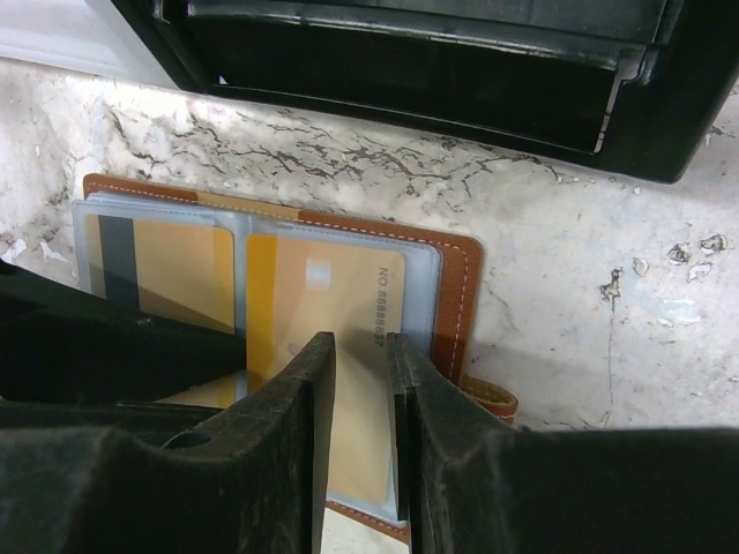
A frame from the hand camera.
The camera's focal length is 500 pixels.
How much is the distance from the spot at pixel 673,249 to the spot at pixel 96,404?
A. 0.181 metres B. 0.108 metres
A
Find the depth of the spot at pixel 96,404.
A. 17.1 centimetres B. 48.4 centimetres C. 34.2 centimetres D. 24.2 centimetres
A
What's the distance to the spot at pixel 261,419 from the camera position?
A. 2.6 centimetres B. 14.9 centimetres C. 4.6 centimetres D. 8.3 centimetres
D
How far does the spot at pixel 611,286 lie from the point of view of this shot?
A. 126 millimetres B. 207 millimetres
A
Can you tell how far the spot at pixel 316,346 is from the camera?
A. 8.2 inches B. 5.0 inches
B
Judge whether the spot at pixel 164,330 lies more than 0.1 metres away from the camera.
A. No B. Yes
B
